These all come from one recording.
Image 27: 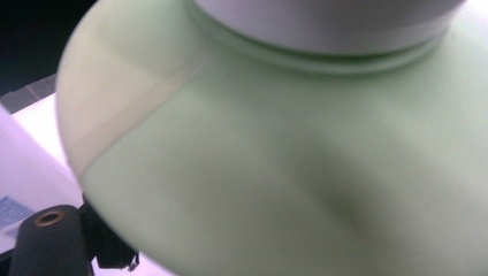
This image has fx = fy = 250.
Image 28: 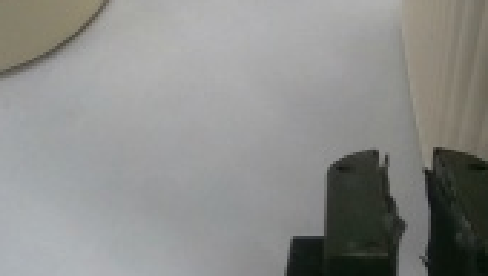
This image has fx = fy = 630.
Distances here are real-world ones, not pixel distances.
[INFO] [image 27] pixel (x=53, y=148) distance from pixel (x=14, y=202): 0.176 metres
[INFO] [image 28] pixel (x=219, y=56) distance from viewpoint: 0.179 metres
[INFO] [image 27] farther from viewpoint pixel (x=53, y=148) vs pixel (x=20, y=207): pixel (x=53, y=148)
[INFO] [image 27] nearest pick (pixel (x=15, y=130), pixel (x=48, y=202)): pixel (x=48, y=202)
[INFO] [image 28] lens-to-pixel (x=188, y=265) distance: 0.145 metres
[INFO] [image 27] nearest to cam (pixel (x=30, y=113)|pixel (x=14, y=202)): pixel (x=14, y=202)
